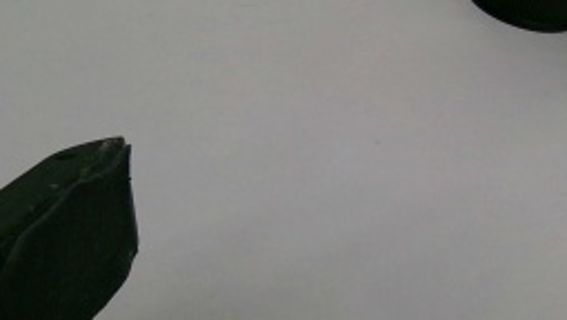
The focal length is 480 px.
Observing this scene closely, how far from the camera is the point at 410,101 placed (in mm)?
245

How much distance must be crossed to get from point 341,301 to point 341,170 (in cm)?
6.1

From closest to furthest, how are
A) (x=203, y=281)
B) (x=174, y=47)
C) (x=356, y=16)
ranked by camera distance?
(x=203, y=281), (x=174, y=47), (x=356, y=16)

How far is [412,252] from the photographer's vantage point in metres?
0.18

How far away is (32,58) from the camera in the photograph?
0.819ft

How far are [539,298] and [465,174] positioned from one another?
6.3cm

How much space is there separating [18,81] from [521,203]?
0.24 m

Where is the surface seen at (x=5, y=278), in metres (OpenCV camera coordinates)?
(-0.033, 0.014, 0.062)

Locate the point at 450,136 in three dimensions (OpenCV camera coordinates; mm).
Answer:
(82, -11, 229)

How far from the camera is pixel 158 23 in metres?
0.28

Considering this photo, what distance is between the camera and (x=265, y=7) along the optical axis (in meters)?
0.30

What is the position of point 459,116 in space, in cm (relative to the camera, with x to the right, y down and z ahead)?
(9.0, -2.2, 23.9)

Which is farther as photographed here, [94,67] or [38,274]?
[94,67]

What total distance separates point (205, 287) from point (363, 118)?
11.1cm

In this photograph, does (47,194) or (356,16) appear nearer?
(47,194)

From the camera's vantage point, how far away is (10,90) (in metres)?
0.23

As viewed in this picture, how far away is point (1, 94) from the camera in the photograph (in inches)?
9.12

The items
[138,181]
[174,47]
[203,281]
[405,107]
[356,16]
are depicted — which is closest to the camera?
[203,281]

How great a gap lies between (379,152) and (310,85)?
0.178 ft

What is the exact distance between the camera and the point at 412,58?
270 millimetres

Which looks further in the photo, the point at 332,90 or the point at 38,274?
the point at 332,90

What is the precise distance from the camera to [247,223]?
19.1cm
